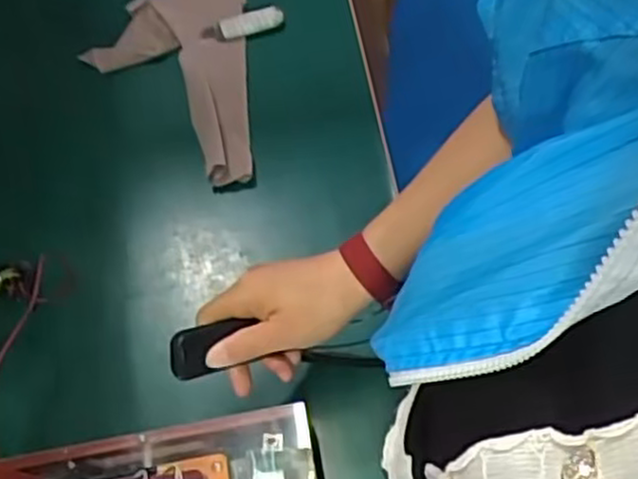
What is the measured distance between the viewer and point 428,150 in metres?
1.399

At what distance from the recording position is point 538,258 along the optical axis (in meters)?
0.255

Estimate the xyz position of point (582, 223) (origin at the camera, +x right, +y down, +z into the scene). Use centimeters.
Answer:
(8.7, -0.5, 24.3)

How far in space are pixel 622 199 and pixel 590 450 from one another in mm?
80

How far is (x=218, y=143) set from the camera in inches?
27.41

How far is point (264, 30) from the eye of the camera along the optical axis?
0.738 m

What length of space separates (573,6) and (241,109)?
1.623 feet

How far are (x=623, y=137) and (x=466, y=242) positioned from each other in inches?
3.29

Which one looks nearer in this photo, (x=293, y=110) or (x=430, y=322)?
(x=430, y=322)

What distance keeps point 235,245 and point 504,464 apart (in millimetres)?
454

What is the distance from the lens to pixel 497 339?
10.57 inches

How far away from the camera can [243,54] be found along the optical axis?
0.736 meters

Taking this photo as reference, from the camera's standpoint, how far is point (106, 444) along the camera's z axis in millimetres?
531

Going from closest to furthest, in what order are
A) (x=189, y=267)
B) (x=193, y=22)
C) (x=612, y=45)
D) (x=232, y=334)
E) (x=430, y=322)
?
(x=612, y=45)
(x=430, y=322)
(x=232, y=334)
(x=189, y=267)
(x=193, y=22)

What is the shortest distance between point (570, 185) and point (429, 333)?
8.5cm

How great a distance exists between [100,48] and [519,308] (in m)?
0.586

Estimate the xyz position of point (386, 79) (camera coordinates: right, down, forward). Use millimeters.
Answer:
(117, -278, 1294)

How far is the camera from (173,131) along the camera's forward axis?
0.705 meters

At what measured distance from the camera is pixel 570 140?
0.822ft

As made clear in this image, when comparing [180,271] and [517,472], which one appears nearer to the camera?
[517,472]

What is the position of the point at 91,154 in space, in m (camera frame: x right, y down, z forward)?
(-0.212, -0.080, 0.713)

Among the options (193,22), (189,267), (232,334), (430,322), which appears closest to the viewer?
(430,322)

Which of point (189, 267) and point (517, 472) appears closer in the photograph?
point (517, 472)
